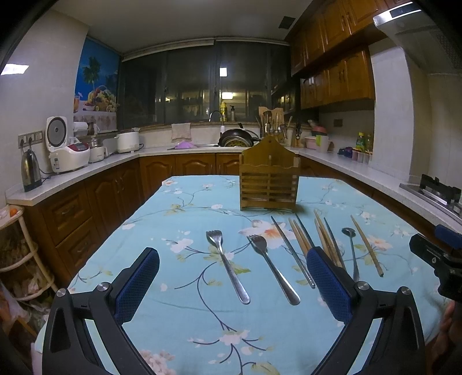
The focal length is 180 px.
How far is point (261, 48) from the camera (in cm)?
163.4
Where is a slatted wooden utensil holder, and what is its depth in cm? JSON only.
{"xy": [268, 168], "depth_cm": 40.6}
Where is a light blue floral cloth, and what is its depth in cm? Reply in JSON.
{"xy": [191, 326], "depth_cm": 15.7}
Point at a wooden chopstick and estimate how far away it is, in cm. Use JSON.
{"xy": [361, 233], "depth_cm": 31.8}
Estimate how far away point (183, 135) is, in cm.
185.3
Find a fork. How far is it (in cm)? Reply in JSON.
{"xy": [215, 236], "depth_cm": 33.2}
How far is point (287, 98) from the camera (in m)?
1.890
